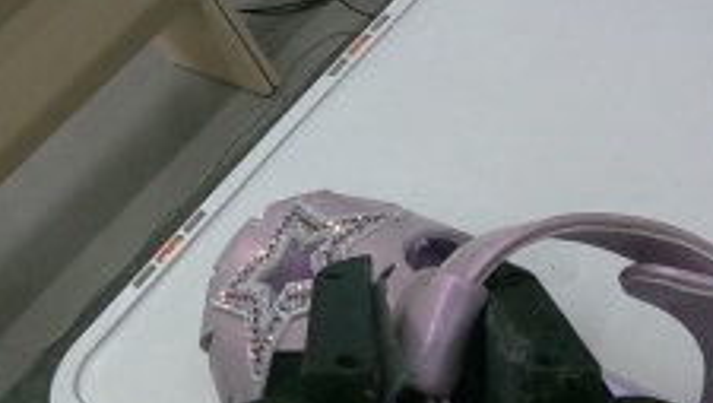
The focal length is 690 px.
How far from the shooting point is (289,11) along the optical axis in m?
2.119

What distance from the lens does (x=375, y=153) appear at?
23.6cm

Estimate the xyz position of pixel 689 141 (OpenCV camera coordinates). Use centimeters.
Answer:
(8.8, -1.6, 18.3)

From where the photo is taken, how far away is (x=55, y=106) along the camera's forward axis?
59.75 inches

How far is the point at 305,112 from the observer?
265 millimetres

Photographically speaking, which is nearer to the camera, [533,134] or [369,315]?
[369,315]

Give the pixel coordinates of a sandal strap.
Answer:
(483, 258)

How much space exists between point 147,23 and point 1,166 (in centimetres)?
44.9

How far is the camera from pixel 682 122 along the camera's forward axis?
18.8 cm

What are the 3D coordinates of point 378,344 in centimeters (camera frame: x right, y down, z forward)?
(0.3, 1.8, 8.5)

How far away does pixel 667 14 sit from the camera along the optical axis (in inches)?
8.50

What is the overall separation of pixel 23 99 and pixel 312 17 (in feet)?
2.874

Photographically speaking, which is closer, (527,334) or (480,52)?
(527,334)

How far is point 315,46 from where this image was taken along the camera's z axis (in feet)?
6.420

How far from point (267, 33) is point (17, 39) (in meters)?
0.813

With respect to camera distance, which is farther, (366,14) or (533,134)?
(366,14)

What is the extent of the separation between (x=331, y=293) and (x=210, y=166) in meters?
1.806

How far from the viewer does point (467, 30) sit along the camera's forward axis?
0.258m
